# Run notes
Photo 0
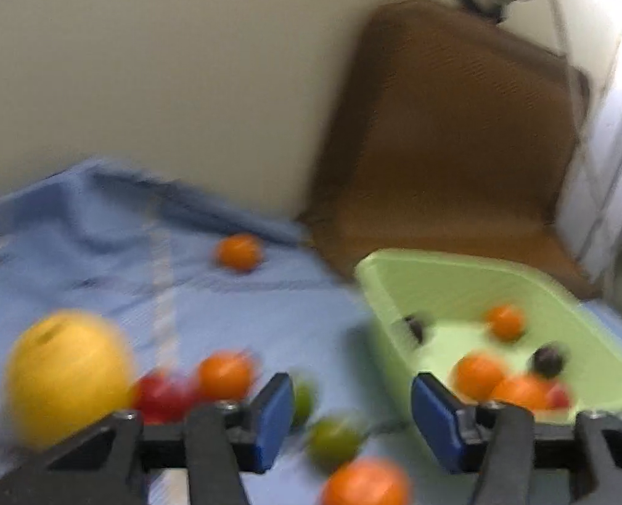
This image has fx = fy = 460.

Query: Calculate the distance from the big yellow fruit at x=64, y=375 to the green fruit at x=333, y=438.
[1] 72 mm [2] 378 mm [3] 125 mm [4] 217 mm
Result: 3
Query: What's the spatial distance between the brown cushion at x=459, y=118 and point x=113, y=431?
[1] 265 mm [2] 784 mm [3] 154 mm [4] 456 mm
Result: 4
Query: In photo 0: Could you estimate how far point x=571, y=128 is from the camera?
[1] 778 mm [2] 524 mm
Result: 2
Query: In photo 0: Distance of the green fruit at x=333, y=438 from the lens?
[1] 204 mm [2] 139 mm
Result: 1
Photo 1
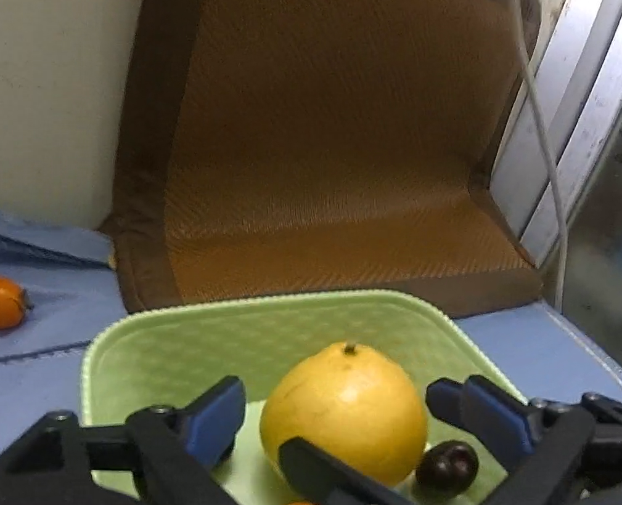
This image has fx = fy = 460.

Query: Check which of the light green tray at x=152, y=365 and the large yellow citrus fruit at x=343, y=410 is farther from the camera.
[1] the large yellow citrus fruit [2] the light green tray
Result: 2
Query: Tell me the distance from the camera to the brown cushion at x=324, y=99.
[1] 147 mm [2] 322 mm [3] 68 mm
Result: 2
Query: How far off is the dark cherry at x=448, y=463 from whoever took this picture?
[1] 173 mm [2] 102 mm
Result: 1
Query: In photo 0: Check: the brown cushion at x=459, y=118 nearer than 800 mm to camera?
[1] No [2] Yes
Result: 2
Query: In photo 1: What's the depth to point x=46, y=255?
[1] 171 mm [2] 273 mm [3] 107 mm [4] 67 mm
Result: 2
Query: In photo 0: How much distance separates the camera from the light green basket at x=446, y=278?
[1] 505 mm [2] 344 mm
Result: 2
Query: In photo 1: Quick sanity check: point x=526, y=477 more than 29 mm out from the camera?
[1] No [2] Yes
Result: 2
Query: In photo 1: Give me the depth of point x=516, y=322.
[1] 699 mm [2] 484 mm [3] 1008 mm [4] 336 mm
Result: 4
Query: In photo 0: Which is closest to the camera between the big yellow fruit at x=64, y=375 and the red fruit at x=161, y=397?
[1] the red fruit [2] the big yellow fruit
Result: 2
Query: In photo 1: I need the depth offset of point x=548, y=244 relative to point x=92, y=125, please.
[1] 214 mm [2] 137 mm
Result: 1
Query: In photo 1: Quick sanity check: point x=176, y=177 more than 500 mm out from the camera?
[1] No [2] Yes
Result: 1
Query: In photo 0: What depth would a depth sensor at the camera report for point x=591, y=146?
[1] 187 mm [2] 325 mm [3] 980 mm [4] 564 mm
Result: 4
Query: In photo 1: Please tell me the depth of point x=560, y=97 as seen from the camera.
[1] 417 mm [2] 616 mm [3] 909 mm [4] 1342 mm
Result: 1
